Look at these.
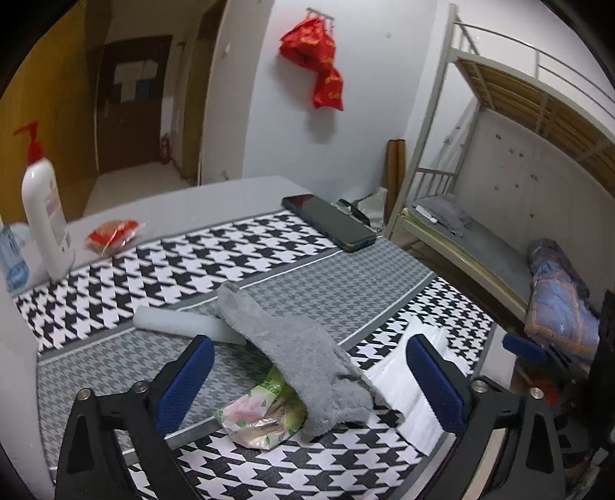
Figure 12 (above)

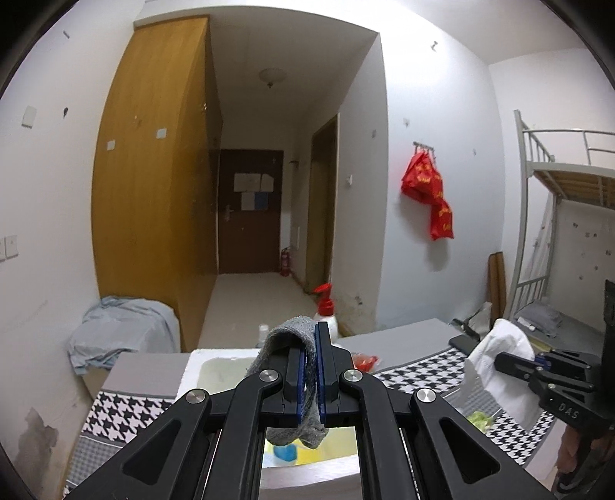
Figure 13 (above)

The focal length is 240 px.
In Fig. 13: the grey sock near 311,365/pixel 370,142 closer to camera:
grey sock near 311,365
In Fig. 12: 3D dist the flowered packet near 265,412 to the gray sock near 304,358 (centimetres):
4.1
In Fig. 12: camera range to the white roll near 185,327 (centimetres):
17.4
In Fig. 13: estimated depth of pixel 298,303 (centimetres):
275.2
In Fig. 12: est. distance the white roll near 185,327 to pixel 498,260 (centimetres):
155.7
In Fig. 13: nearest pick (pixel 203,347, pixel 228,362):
pixel 228,362
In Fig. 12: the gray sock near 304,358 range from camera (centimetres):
13.3
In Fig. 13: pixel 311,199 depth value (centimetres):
279.2
